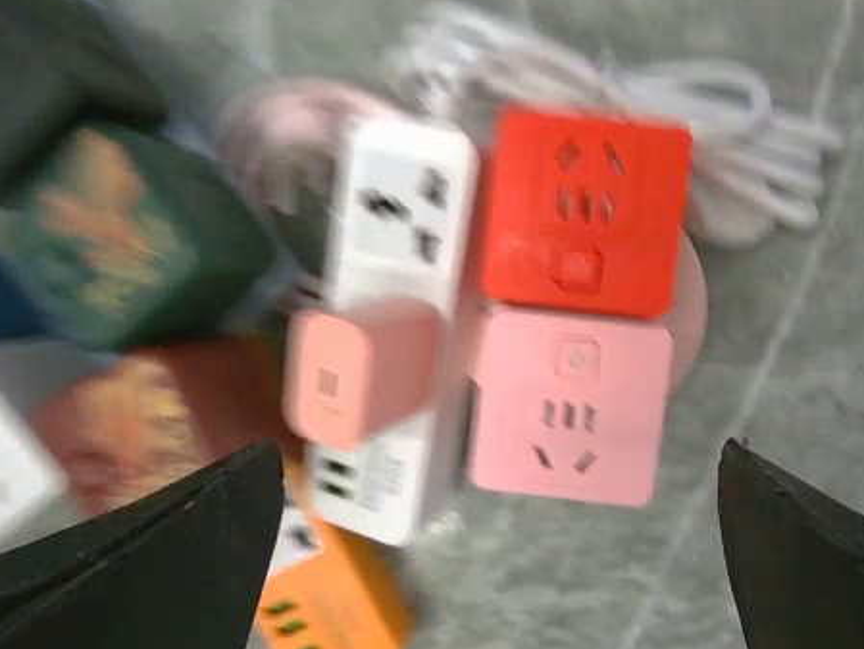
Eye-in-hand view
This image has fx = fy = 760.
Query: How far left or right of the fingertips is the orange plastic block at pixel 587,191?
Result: Maybe 1.0 inches to the right.
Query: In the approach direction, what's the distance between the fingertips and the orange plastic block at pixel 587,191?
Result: Roughly 4.2 inches.
